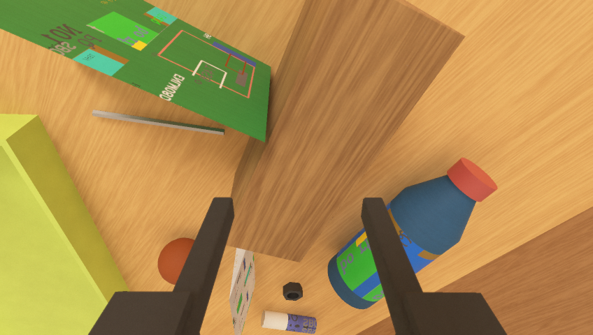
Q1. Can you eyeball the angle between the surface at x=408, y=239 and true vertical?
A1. Around 49 degrees

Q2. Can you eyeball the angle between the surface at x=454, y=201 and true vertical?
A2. Around 49 degrees

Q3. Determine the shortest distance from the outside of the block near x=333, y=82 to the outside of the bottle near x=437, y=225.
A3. Around 62 millimetres

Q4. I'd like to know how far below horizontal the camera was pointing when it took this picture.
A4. Around 52 degrees

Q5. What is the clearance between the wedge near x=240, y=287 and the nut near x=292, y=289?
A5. Around 30 millimetres

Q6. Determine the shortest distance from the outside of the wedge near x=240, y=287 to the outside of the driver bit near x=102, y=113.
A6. Around 102 millimetres

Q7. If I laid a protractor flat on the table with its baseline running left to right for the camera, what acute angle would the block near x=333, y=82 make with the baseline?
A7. Around 66 degrees

